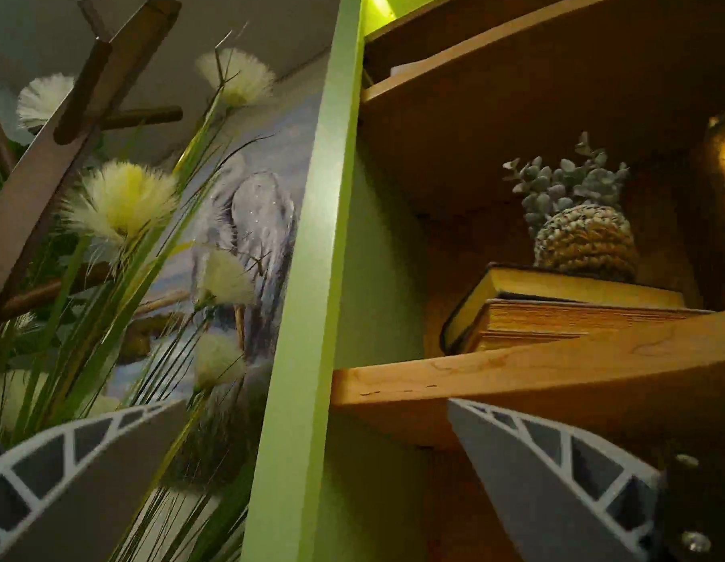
Which is nearer in depth, pixel column 168, row 79 or pixel column 177, row 136?
pixel column 168, row 79
Which is nearer in depth, pixel column 288, row 137 or pixel column 170, row 89?
pixel column 288, row 137
Which is nearer in depth, pixel column 60, row 124 or pixel column 427, row 228?
pixel column 60, row 124
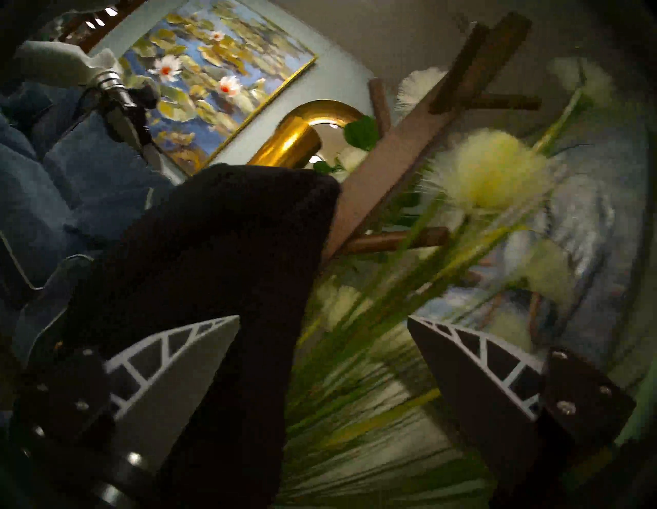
Which is nearer in depth, pixel column 383, row 57 or pixel column 438, row 117?
pixel column 438, row 117
Which is nearer in depth, pixel column 345, row 21 or pixel column 319, row 41?
pixel column 345, row 21
Which is nearer in depth, pixel column 193, row 40 or pixel column 516, row 65?
pixel column 516, row 65
